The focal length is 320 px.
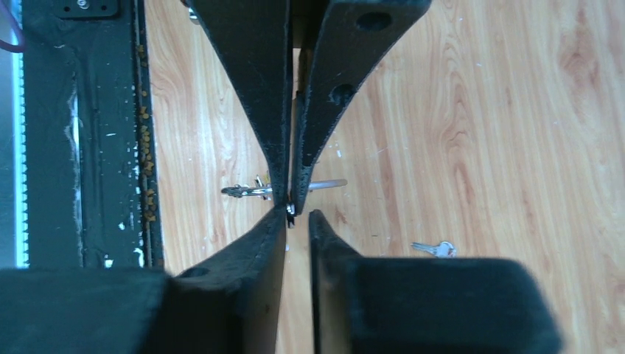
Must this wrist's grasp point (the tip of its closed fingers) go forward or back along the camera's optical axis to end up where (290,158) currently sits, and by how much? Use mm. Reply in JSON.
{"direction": "back", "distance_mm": 18}

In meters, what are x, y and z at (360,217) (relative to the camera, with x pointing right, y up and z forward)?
(0.060, -0.050, 0.373)

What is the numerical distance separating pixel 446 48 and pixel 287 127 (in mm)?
377

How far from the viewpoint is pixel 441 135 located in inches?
15.45

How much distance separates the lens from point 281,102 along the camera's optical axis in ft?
0.33

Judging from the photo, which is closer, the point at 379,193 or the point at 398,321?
the point at 398,321

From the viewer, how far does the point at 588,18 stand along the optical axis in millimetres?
427

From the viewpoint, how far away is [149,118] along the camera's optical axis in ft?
1.20

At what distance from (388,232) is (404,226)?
0.02m

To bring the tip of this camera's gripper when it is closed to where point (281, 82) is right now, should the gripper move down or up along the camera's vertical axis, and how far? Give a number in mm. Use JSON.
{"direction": "up", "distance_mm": 45}

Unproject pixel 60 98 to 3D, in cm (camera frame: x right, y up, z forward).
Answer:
(-28.2, 8.7, 35.5)

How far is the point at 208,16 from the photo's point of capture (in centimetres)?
6.8

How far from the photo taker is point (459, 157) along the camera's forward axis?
391 millimetres

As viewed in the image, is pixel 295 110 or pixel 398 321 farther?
pixel 295 110

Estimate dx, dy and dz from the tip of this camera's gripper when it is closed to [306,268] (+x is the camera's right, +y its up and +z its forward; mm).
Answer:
(3, -88, 213)

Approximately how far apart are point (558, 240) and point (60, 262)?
1.912ft

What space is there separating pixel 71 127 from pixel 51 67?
7.4 cm

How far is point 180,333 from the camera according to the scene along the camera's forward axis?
0.04 m

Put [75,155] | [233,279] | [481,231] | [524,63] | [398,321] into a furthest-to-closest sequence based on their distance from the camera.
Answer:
1. [524,63]
2. [481,231]
3. [75,155]
4. [233,279]
5. [398,321]

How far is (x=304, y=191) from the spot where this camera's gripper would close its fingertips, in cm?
1.4

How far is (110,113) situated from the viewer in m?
0.36

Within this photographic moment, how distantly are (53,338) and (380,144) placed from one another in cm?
37.5

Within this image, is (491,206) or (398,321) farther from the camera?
(491,206)

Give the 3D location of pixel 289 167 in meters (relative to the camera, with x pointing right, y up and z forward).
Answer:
(-0.008, 0.003, 0.134)

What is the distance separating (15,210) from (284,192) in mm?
366

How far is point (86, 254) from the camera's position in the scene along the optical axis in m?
0.34

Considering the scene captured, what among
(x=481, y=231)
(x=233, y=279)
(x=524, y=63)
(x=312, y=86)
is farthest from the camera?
(x=524, y=63)
